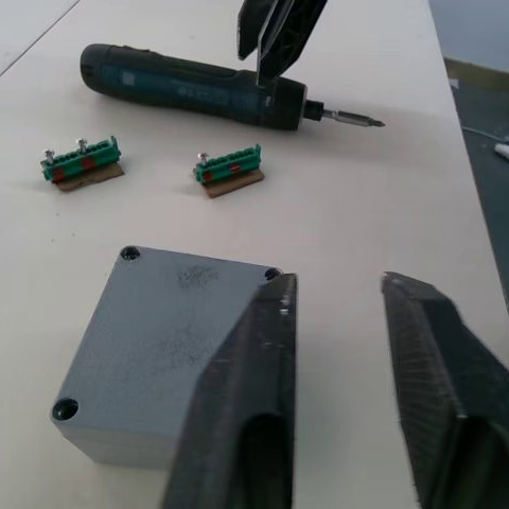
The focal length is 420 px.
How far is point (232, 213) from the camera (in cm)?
26.8
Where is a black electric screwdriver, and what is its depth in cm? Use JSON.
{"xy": [125, 73], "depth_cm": 28.8}
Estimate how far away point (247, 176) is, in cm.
28.4
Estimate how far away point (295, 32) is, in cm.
26.9
